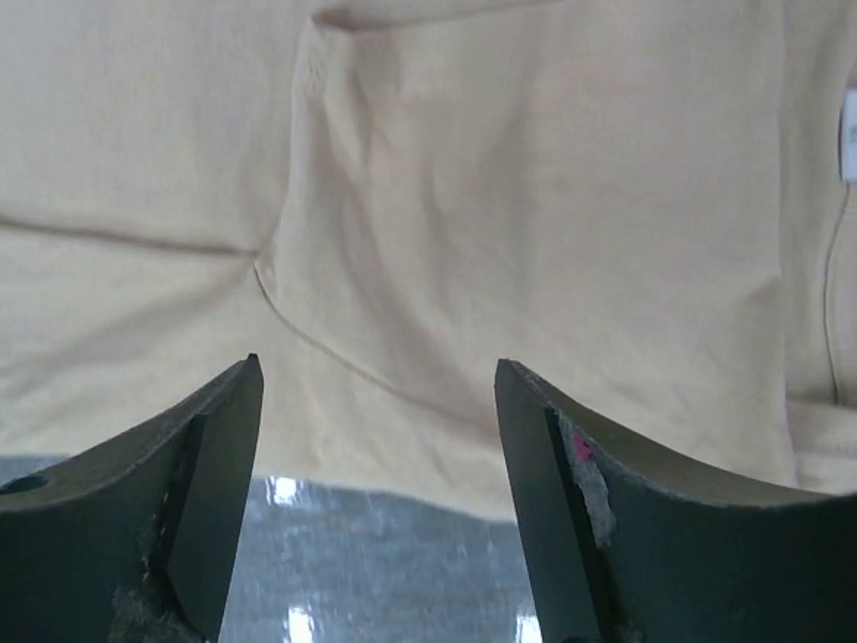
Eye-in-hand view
Suppose the image is cut down the middle and the two halves trade places. Would the part of the tan cloth seen at (558, 167) then sit in the left-hand half? -> Yes
Which way, right or left, should the white label seen at (848, 119) be pushed, as seen from the camera, to bring it to the middle of the picture? -> Left
For the quickest grab of the white label seen at (848, 119), should the gripper parked at the left or right edge of the picture be used? -> Right
